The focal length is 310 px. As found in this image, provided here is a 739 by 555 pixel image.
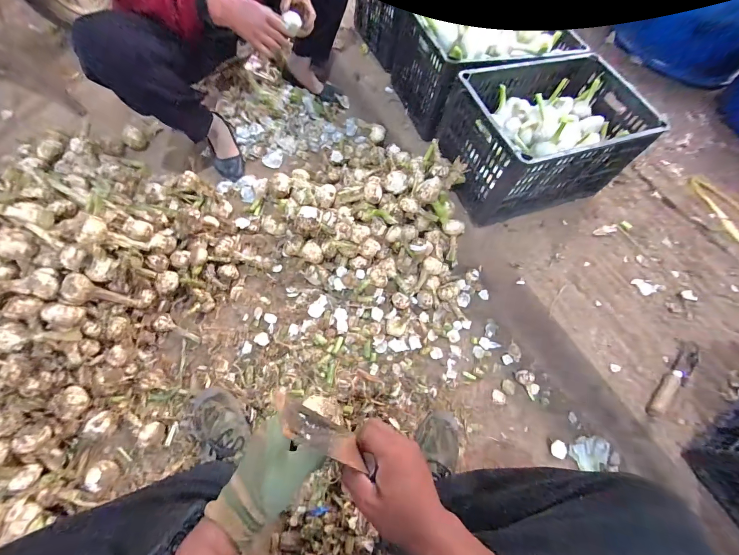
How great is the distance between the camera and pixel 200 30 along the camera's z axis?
0.737m

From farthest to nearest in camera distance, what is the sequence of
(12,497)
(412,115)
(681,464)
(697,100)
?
1. (697,100)
2. (412,115)
3. (681,464)
4. (12,497)

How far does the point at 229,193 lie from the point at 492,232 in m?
0.752

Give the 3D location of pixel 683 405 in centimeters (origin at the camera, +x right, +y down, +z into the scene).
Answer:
(67.8, 27.6, 68.0)

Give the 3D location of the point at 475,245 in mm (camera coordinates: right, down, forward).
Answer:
(285, -87, 847)

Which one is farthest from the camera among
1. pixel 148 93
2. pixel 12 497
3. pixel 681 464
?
pixel 148 93

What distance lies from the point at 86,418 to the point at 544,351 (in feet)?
3.398

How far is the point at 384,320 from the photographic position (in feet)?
2.609

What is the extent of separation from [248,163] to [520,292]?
2.837ft

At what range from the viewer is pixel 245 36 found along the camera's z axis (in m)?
0.726

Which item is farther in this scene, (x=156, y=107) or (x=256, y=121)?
(x=256, y=121)

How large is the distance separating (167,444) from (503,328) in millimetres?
835

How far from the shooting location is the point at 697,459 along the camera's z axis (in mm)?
644

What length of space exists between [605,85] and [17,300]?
1.399m

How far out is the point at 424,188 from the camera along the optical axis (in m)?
0.767

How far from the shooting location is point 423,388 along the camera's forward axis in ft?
2.491

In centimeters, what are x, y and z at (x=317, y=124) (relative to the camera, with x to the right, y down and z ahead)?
(-17.6, -51.7, 106.8)

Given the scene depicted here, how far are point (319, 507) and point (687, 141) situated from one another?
1523 millimetres

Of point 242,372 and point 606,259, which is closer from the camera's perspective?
point 242,372

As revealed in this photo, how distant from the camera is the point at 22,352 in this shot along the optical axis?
60.4cm

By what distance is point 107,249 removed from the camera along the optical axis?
0.650 meters

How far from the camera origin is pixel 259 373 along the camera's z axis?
2.382 ft

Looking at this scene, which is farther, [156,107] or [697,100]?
[697,100]
